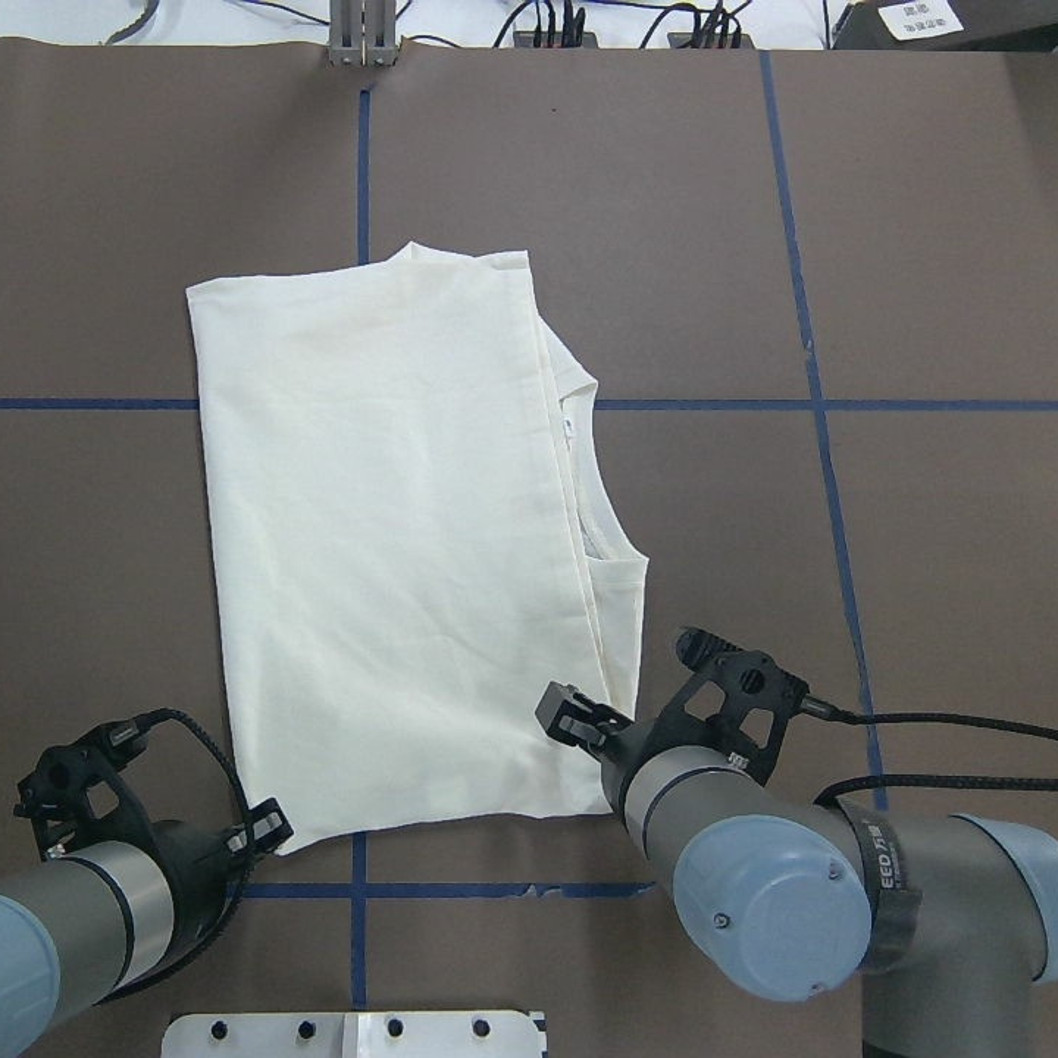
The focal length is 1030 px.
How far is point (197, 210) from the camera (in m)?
0.974
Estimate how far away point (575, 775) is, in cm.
77.3
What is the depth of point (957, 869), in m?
0.485
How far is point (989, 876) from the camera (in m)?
0.483
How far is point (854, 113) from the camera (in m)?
1.020
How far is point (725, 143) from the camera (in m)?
1.005
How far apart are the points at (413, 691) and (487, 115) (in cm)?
58.4
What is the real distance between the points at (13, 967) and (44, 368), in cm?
58.7
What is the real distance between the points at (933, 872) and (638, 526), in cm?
41.2
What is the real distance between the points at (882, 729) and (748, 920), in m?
0.414
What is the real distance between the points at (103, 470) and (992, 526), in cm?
75.0
